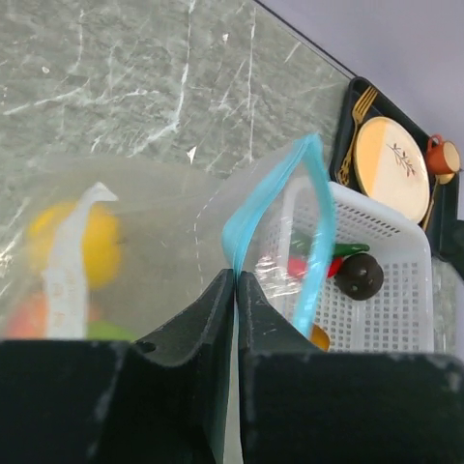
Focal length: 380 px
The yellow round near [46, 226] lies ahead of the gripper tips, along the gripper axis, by 15.5 cm.
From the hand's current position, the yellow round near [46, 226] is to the left.
